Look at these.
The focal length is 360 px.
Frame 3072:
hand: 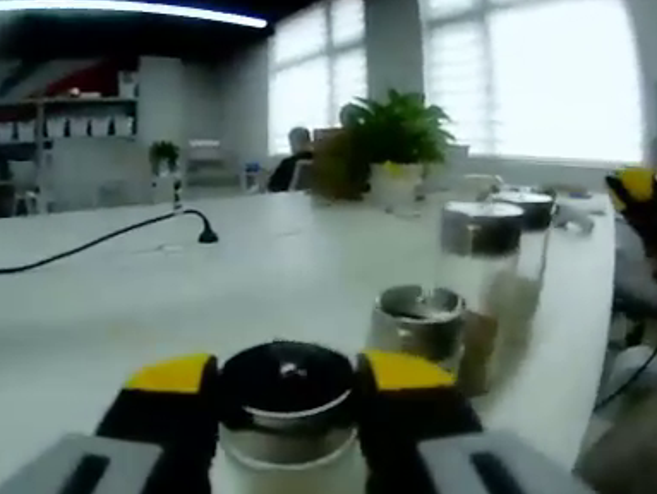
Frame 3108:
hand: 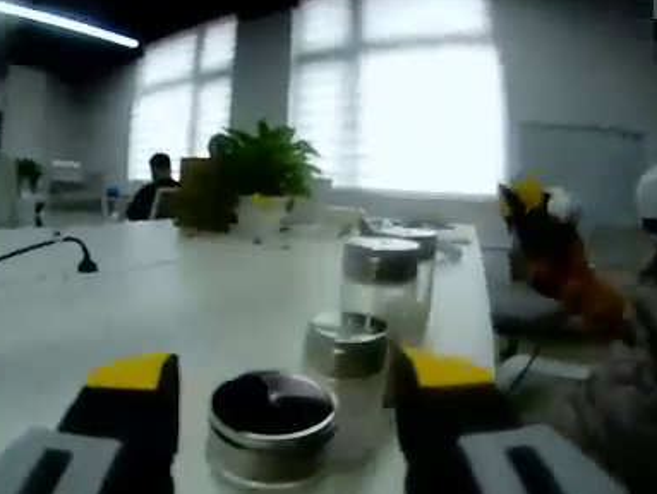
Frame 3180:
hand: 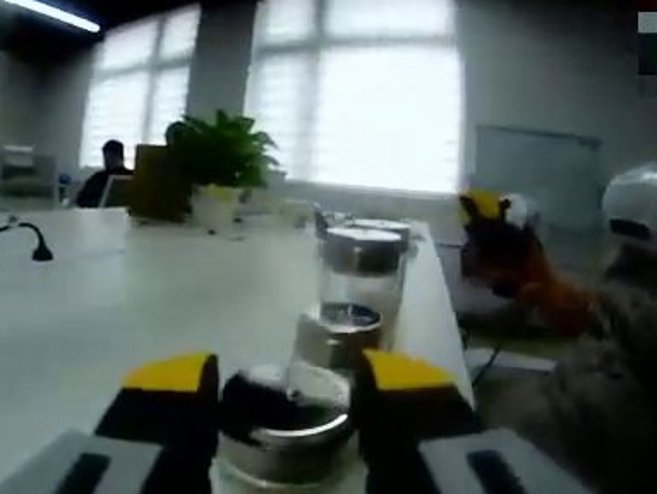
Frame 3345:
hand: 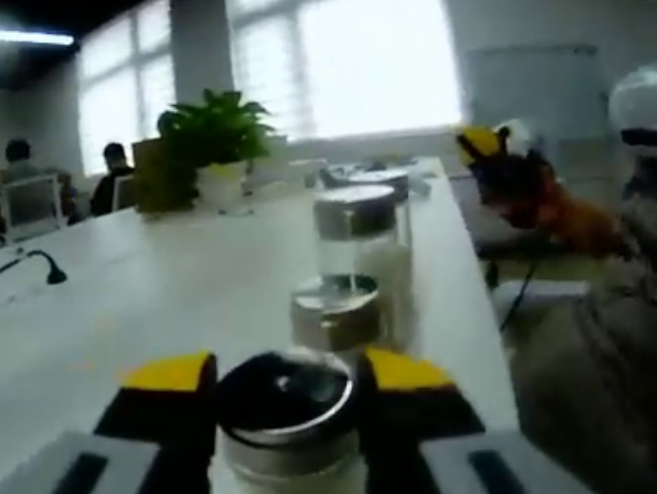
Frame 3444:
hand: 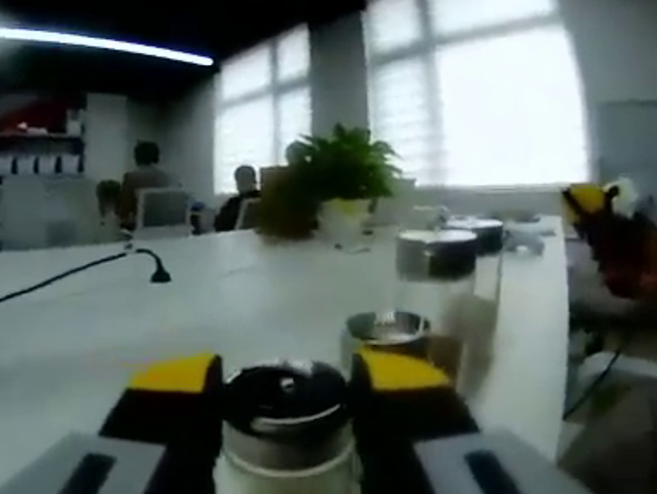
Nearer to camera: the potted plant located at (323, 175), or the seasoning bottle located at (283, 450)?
The seasoning bottle
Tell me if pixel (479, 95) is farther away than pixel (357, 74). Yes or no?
No
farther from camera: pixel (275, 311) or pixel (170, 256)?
Pixel (170, 256)
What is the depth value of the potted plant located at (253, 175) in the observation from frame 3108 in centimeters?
110.3 centimeters
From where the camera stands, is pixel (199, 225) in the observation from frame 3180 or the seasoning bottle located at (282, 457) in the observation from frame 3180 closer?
The seasoning bottle located at (282, 457) in the observation from frame 3180
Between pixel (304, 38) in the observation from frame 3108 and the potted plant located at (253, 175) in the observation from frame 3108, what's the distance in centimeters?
227.5 centimeters
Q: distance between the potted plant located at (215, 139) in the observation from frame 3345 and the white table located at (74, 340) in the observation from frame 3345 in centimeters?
84.4 centimeters
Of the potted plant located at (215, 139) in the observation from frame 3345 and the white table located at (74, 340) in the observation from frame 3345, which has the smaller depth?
The white table
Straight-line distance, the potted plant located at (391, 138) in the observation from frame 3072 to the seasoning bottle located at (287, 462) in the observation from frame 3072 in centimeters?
106.0 centimeters
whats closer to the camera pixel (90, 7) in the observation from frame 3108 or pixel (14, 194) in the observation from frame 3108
Pixel (14, 194) in the observation from frame 3108
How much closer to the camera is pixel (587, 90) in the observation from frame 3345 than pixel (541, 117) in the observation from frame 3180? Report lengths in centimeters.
36.8 centimeters
